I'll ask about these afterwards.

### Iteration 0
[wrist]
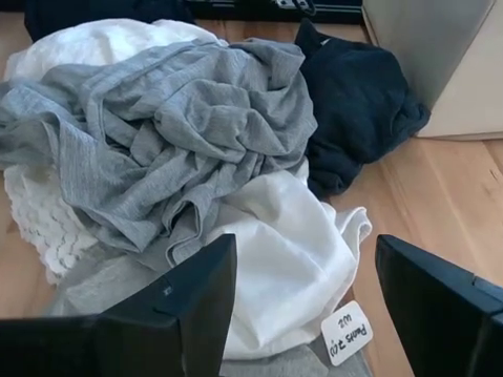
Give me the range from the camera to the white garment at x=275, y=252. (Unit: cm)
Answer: 24.9 cm.
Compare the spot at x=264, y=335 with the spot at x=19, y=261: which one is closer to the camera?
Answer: The spot at x=264, y=335.
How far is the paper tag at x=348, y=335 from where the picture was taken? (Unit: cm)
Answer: 26.7 cm.

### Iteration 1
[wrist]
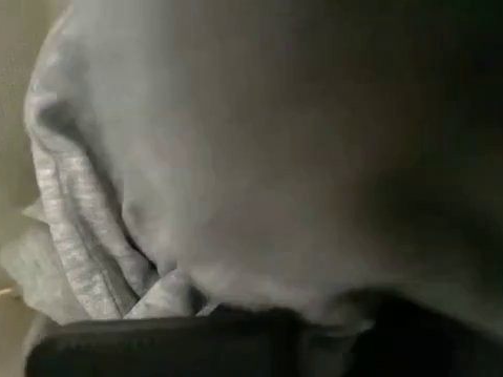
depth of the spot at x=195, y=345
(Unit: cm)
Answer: 3.6 cm.
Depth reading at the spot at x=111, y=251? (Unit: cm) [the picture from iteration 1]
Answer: 12.9 cm.
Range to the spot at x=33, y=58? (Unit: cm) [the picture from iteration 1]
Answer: 19.3 cm.
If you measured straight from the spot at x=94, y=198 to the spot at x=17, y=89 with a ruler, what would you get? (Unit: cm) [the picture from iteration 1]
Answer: 11.0 cm.
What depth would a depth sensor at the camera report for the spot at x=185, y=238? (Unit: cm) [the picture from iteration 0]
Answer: 25.5 cm.
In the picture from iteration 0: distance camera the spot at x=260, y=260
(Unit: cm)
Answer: 25.1 cm.
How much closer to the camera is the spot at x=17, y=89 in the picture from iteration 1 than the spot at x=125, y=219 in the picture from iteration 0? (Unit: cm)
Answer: 5.9 cm.
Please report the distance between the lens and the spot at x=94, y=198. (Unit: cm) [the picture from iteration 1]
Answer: 12.9 cm.
